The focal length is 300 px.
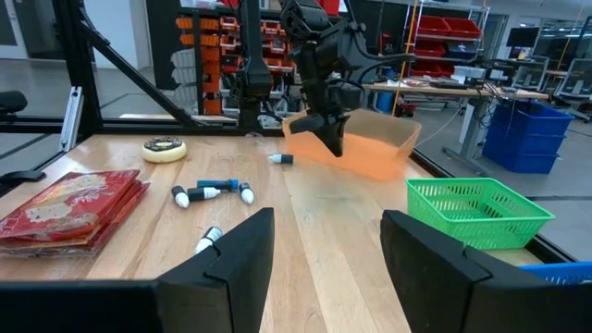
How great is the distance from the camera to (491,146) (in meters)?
3.139

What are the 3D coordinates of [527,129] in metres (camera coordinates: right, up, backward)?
(2.102, 0.356, -2.705)

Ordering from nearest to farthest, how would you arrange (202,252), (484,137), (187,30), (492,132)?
(202,252)
(187,30)
(492,132)
(484,137)

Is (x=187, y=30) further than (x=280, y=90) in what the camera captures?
Yes

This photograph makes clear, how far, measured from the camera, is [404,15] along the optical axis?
4.853m

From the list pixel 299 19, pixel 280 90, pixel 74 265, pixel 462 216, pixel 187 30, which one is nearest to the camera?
pixel 74 265

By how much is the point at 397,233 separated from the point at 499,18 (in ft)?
17.828

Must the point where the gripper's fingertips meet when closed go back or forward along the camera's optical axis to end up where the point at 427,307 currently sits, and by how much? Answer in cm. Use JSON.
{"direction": "back", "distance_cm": 3.5}

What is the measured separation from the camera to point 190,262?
6.6cm

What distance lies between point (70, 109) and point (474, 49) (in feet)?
16.995

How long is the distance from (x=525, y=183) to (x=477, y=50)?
2.638m

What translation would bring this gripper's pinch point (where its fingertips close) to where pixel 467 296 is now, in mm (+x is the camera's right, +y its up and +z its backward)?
(24, -7, 50)

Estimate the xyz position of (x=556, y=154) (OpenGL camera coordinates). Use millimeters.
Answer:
(2478, 143, -2835)

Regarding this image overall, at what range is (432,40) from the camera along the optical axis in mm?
4677

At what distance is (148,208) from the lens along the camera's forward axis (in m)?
0.428

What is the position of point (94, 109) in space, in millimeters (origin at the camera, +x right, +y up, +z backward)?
(-464, 136, -681)

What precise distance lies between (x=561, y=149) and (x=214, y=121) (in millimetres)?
4487

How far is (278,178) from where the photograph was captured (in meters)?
0.544

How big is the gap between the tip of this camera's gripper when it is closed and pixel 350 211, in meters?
0.360

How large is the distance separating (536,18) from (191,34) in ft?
14.802

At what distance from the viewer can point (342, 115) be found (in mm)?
550

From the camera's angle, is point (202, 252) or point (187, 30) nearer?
point (202, 252)

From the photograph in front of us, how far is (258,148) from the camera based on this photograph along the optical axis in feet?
2.241

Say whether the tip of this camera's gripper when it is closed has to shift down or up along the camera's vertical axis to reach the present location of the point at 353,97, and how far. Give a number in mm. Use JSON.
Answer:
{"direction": "up", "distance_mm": 140}

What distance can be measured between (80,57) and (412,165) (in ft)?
2.453

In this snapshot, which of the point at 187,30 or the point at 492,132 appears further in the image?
the point at 492,132

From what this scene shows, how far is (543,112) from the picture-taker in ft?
9.241
